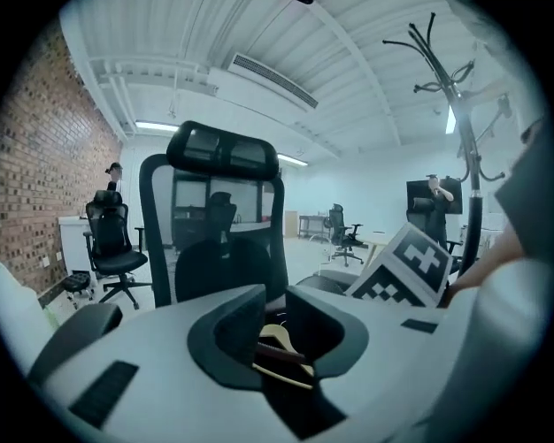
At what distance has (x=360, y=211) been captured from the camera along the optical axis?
473.1 cm

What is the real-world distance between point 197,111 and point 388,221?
6.905 metres

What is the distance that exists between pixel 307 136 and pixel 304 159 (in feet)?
7.285

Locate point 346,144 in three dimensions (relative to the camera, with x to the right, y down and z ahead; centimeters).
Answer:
(274.3, -302.0, 453.2)

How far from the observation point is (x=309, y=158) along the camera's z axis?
604.9 cm

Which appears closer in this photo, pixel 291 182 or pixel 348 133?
pixel 348 133

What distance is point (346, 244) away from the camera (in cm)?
353.7

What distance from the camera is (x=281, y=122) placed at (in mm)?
3205

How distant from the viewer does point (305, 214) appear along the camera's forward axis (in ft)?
21.776

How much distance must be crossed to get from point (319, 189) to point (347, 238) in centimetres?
316.7

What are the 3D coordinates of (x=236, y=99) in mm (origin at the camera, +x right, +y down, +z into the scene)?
(-892, -2758, 2324)

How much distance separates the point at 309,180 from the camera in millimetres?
6465

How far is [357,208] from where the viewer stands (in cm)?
480.7

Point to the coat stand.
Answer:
(453,90)

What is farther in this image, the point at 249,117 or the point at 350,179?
the point at 350,179

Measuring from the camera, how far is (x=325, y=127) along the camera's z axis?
3.691 meters

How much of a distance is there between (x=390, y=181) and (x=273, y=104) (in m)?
4.526

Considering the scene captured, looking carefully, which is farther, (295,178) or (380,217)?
(295,178)
